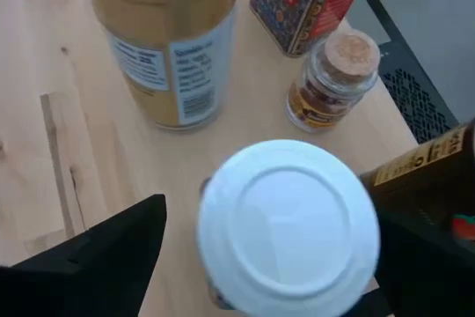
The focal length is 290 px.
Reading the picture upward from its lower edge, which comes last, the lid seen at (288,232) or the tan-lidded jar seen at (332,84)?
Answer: The tan-lidded jar.
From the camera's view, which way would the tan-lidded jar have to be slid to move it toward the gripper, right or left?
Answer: Left.
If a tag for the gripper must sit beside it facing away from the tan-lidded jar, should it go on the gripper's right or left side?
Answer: Left.
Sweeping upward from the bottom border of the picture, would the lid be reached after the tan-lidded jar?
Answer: No.
